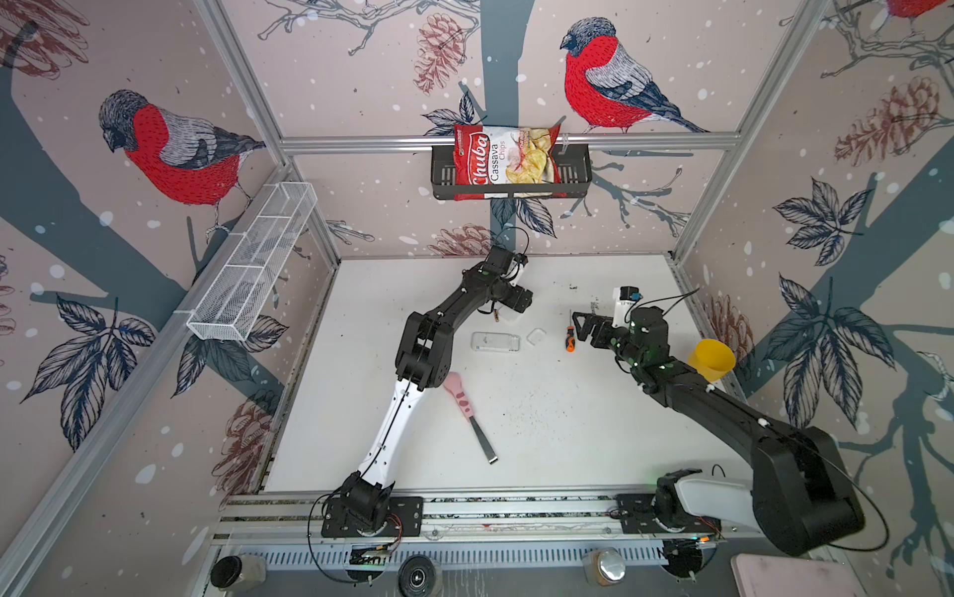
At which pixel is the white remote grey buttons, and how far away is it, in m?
(481, 342), 1.006 m
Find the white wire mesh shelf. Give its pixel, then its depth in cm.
(251, 258), 80.3 cm
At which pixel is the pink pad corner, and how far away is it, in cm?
(754, 575), 66.0 cm
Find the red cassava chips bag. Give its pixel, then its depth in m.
(489, 161), 0.887 m
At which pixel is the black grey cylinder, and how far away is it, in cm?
(230, 573), 61.0 cm
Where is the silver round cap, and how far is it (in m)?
(603, 566), 0.603 m
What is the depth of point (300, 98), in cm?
88.4
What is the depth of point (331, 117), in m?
0.91
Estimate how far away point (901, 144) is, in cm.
58.0
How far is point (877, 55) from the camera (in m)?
0.62
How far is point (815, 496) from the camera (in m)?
0.41
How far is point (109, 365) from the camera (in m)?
0.55
